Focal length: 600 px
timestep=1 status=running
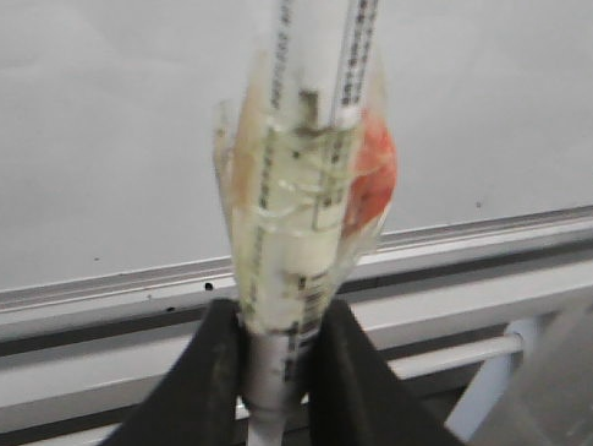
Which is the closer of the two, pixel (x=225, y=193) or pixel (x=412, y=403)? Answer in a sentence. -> For pixel (x=225, y=193) versus pixel (x=412, y=403), closer to the camera is pixel (x=412, y=403).
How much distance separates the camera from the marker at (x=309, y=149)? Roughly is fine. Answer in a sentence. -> The marker at (x=309, y=149) has a depth from the camera of 9cm.
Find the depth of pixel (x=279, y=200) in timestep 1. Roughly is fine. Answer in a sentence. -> The estimated depth of pixel (x=279, y=200) in timestep 1 from the camera is 9cm.
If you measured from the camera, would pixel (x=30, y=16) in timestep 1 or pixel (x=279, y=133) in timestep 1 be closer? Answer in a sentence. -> For pixel (x=30, y=16) in timestep 1 versus pixel (x=279, y=133) in timestep 1, closer to the camera is pixel (x=279, y=133) in timestep 1.
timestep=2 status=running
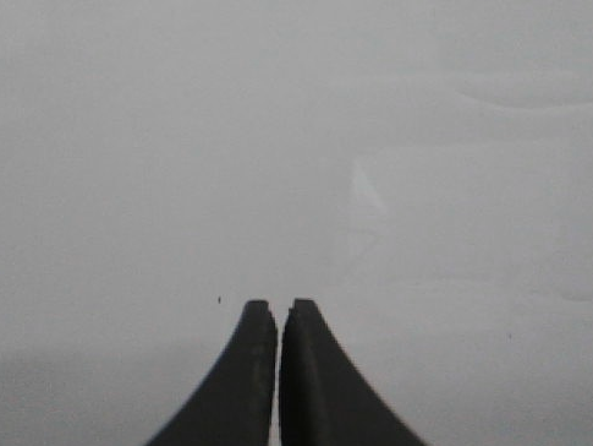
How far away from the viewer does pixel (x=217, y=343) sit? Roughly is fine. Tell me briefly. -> The picture puts pixel (x=217, y=343) at a depth of 23cm.
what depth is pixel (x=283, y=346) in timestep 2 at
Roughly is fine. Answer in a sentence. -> The estimated depth of pixel (x=283, y=346) in timestep 2 from the camera is 10cm.
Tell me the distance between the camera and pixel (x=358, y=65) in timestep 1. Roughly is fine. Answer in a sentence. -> Along the camera's viewing axis, pixel (x=358, y=65) in timestep 1 is 8cm out.
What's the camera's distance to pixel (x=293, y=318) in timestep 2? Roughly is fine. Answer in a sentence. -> The distance between the lens and pixel (x=293, y=318) in timestep 2 is 11cm.
